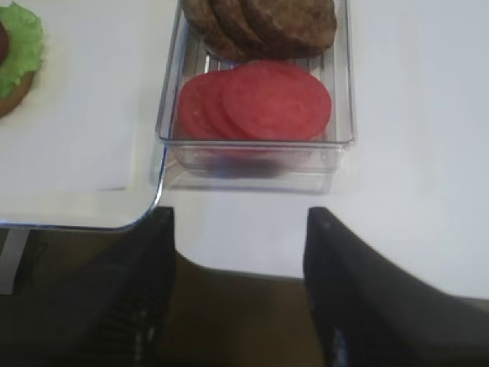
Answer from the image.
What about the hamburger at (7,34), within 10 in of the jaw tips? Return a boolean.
False
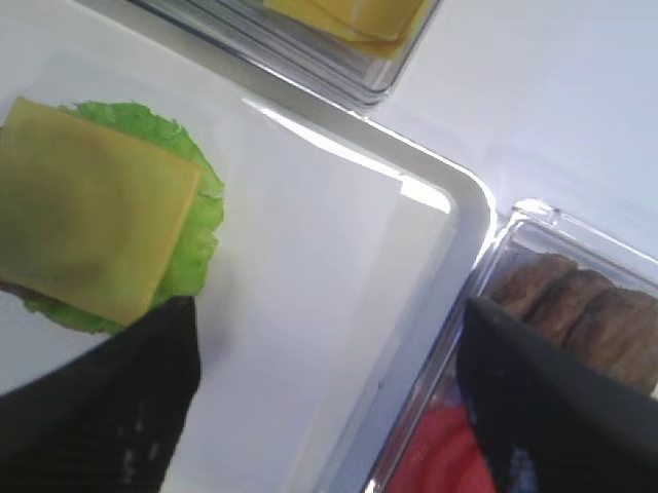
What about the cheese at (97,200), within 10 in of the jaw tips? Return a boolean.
True
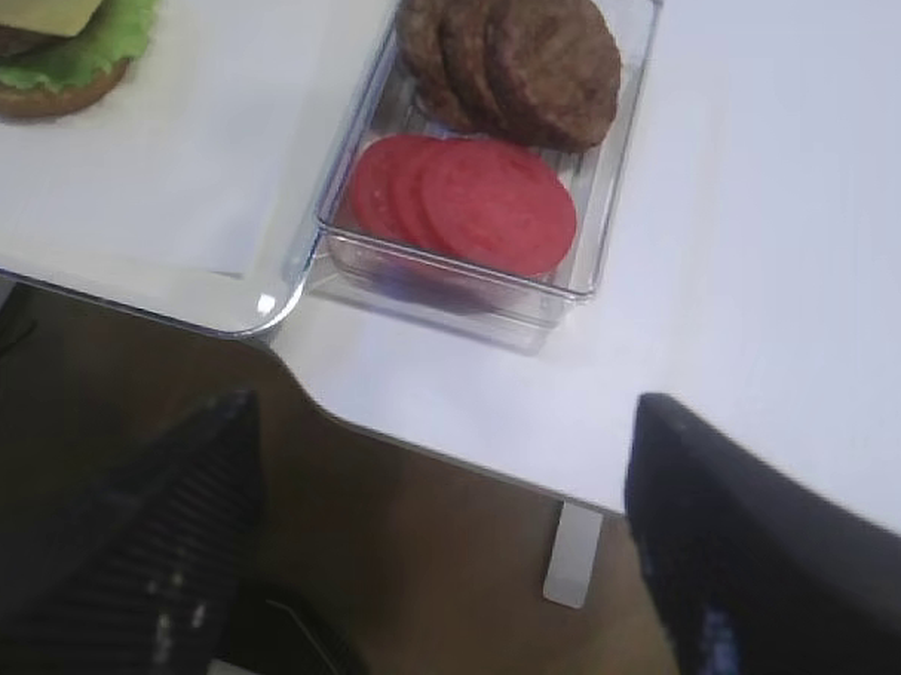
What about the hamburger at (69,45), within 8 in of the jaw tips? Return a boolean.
False
